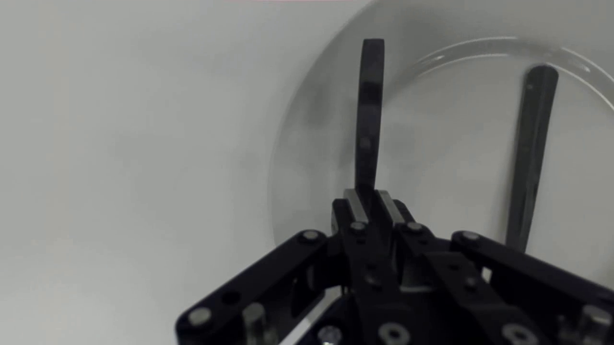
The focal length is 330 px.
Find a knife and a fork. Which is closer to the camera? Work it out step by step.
Knife: pixel (369, 114), depth ≈ 16.8 cm
Fork: pixel (529, 157), depth ≈ 19.3 cm
Comparison: 16.8 < 19.3
Answer: knife
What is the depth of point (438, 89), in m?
0.194
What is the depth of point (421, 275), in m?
0.105
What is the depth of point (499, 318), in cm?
7.4
